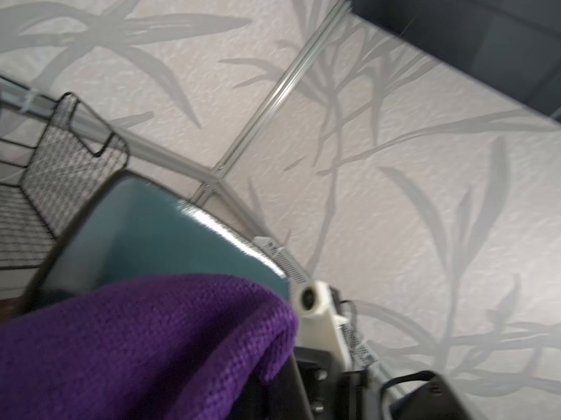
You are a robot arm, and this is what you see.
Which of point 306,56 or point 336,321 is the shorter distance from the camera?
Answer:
Should be point 336,321.
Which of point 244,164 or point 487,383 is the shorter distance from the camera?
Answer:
Should be point 487,383.
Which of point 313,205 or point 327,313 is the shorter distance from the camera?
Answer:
Should be point 327,313.
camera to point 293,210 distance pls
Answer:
It's about 71.3 cm away.
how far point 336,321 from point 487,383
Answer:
Estimated: 47.9 cm.
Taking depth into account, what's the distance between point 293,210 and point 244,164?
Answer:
Around 20.0 cm.
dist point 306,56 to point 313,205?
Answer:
It comes to 38.2 cm.
